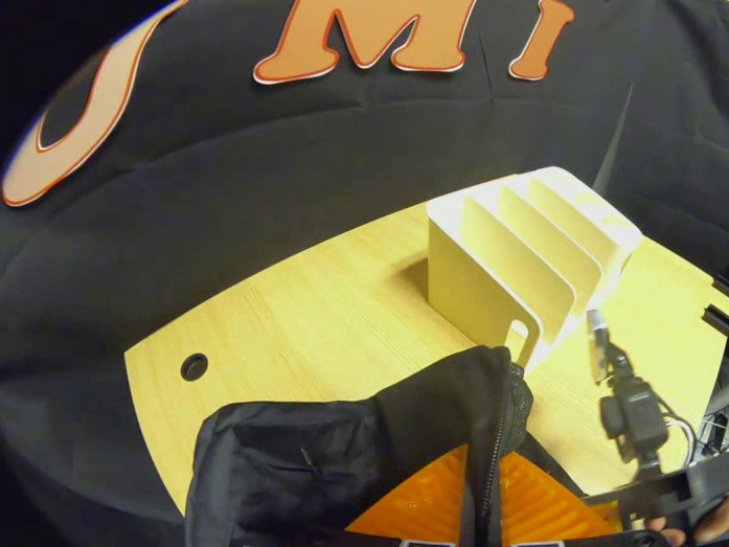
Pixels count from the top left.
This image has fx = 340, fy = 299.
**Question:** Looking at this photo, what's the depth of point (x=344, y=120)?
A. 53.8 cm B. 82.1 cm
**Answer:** A.

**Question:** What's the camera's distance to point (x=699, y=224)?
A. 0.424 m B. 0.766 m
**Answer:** B.

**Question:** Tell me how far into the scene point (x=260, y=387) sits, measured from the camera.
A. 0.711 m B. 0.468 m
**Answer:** B.

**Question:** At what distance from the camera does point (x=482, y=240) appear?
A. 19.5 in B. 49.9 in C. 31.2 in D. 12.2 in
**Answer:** A.

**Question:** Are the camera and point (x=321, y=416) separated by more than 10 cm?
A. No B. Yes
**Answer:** B.

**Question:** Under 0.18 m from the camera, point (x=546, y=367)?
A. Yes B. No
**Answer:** B.

